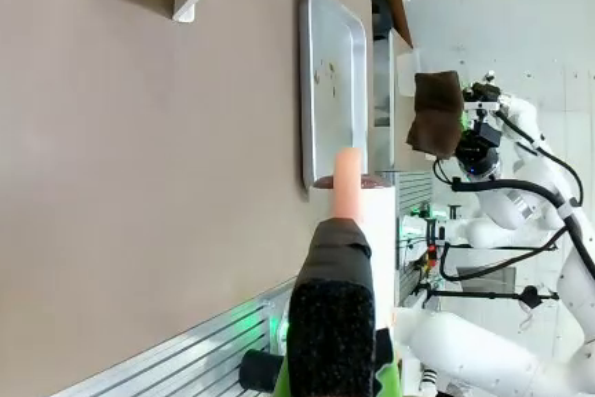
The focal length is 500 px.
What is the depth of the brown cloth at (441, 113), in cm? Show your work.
True size: about 8.2 cm
Endpoints: (414, 110), (461, 116)
Size in pixels = sqrt((461 - 414)^2 + (116 - 110)^2) = 47 px
Distance from the camera = focal length * true size / size in pixels = 500 * 8.2 / 47 = 87.2 cm
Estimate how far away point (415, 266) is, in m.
2.412
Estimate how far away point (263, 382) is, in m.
0.907
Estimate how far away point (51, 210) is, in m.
0.358
